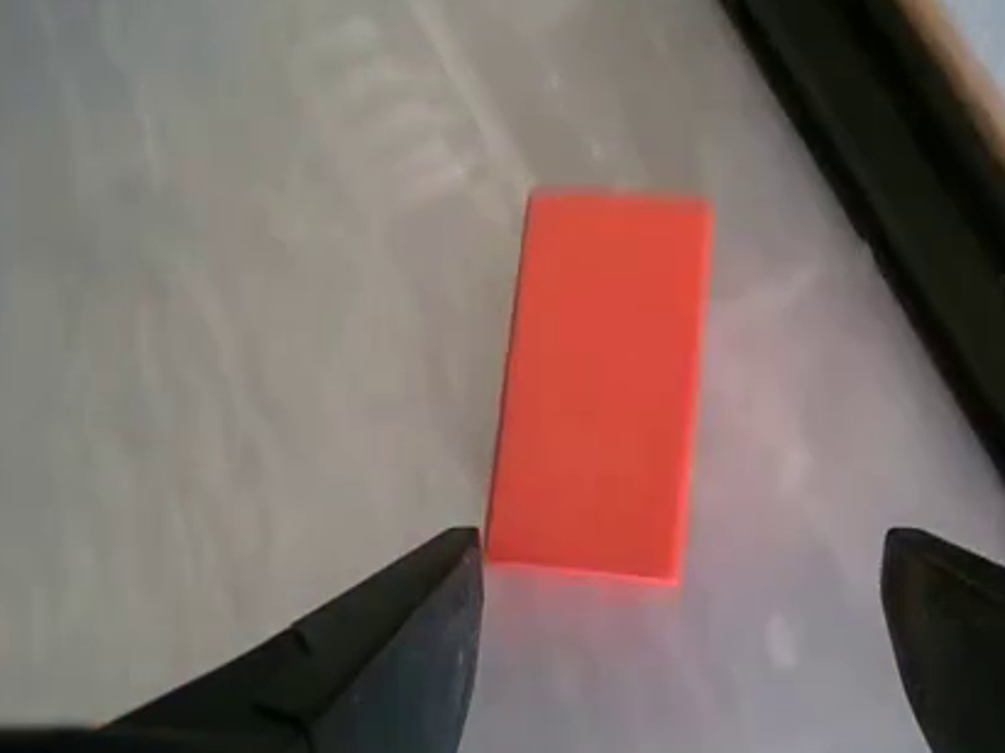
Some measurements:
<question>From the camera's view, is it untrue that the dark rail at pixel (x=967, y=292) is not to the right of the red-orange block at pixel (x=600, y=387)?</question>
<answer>yes</answer>
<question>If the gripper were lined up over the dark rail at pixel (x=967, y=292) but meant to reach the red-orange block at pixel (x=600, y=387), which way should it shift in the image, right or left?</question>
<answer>left</answer>
